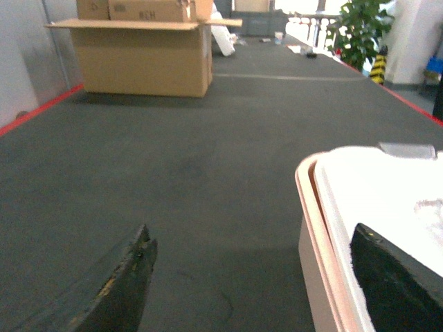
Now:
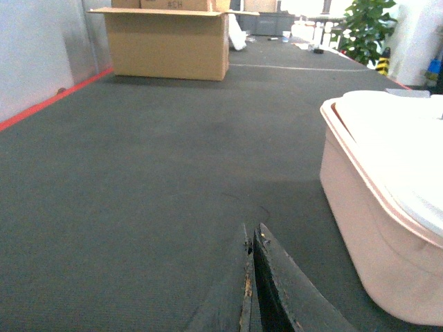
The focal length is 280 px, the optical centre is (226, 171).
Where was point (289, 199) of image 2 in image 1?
[259, 281]
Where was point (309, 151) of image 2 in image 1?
[290, 199]
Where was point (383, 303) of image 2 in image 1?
out of view
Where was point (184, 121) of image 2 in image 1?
[150, 156]
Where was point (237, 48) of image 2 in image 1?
[225, 54]
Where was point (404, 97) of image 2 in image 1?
[401, 158]
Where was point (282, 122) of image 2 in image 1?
[263, 155]
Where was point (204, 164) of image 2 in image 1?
[162, 223]
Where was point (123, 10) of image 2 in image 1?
[88, 24]
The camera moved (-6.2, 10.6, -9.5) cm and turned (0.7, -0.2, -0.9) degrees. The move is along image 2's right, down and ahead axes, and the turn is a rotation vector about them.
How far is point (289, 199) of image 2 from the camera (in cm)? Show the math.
In image 1: (259, 281)
Lens distortion: small
Corrected for the turn = (259, 281) rotated by (-0.7, 0.2, 0.9) degrees = (258, 286)
Parallax in y = 286 - 199 = 87 px
Pixels from centre = 286 - 171 = 115 px
Depth = (focal length · move down - pixels from centre · move ahead) / parallax = (280 · 10.6 - 115 · (-9.5)) / 87 = (2968 - (-1092.5)) / 87 = 4060.5 / 87 = 46.7 cm
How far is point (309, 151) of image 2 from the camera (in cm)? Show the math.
In image 1: (290, 199)
Lens distortion: small
Corrected for the turn = (290, 199) rotated by (-0.7, 0.2, 0.9) degrees = (291, 203)
Parallax in y = 203 - 151 = 52 px
Pixels from centre = 203 - 171 = 32 px
Depth = (focal length · move down - pixels from centre · move ahead) / parallax = (280 · 10.6 - 32 · (-9.5)) / 52 = (2968 - (-304)) / 52 = 3272 / 52 = 62.9 cm
